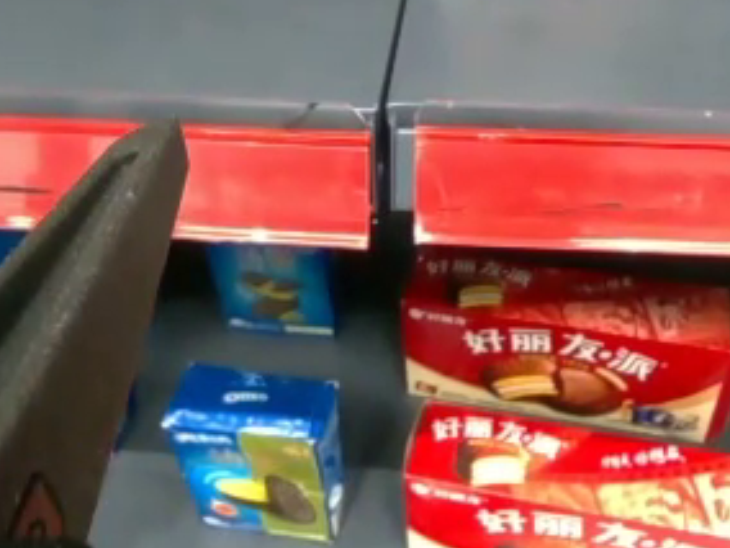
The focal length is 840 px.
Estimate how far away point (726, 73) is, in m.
0.29
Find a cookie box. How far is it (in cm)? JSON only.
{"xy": [569, 510], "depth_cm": 47.9}
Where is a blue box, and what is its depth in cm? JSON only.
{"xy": [271, 279], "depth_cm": 65.9}
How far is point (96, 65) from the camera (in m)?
0.29
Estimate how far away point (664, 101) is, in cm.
27.2
